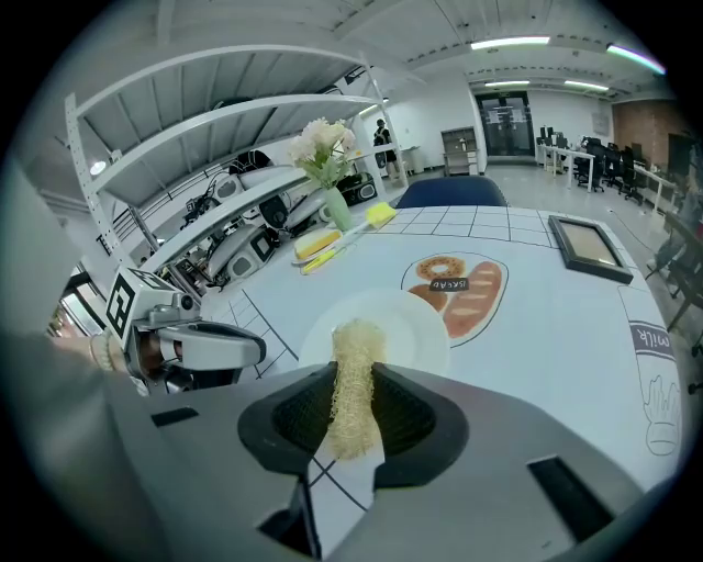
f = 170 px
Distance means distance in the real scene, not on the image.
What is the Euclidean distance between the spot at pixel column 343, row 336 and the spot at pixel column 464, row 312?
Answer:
12.9 cm
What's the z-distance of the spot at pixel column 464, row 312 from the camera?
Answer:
15.3 cm
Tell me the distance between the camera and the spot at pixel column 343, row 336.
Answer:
11.0 cm
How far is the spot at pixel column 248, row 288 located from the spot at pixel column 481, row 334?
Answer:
50.8 cm
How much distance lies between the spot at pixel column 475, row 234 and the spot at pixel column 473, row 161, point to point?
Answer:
474.4 cm
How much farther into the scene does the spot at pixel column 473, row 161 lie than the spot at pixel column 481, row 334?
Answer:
282.4 cm
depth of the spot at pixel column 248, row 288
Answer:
42.0 cm
